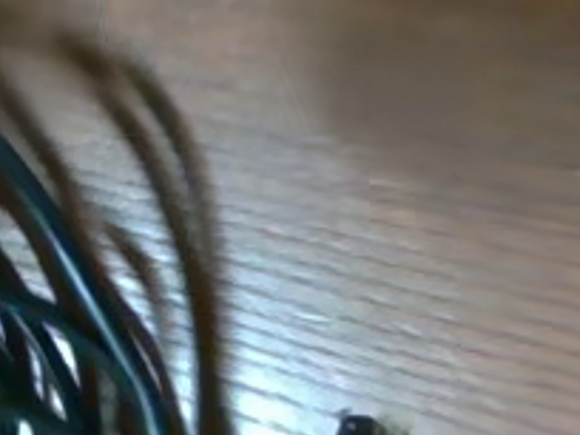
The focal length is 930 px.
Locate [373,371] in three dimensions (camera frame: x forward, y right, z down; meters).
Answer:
(0.178, 0.014, 0.028)

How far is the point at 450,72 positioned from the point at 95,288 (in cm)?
7.6

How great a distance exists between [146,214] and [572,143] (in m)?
0.076

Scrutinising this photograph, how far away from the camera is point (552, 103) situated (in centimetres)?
16.8

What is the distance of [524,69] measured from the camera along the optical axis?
167mm

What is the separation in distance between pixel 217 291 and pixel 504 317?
2.00 inches

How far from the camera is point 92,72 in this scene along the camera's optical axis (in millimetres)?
174

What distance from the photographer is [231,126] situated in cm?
17.3

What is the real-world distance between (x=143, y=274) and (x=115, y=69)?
0.040m

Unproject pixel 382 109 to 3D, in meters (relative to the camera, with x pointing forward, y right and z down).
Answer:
(0.170, 0.015, -0.019)

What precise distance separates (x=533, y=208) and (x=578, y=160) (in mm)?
11

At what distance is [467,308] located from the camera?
174 mm

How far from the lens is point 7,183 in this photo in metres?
0.179

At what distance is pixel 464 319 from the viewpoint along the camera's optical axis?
175mm

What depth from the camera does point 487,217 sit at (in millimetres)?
172

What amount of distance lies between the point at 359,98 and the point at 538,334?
51 mm

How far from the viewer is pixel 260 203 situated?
0.575ft

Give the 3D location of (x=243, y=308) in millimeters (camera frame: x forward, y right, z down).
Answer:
(178, -10, 17)
